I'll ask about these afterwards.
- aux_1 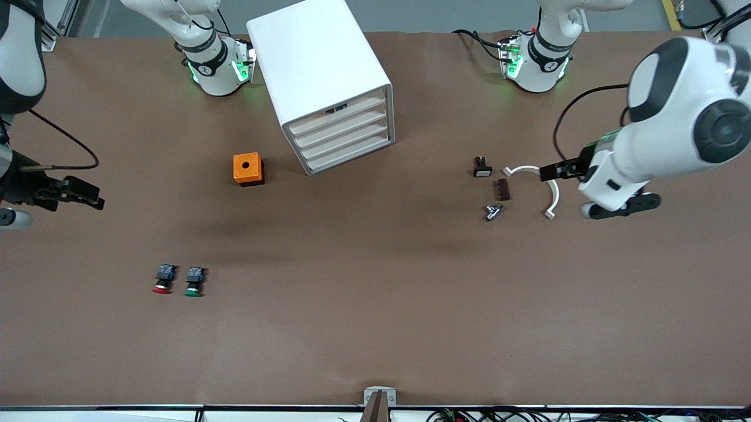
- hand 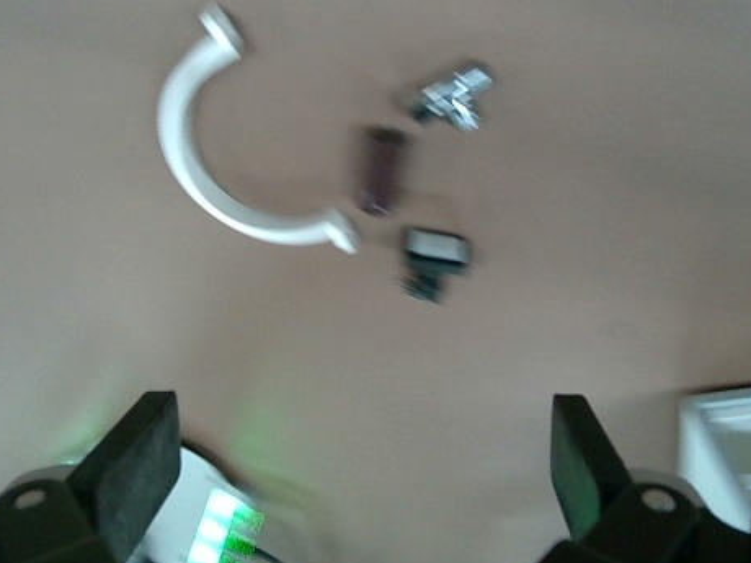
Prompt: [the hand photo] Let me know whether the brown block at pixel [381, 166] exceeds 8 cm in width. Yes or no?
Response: no

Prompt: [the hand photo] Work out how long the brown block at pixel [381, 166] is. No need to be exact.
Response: 7 cm

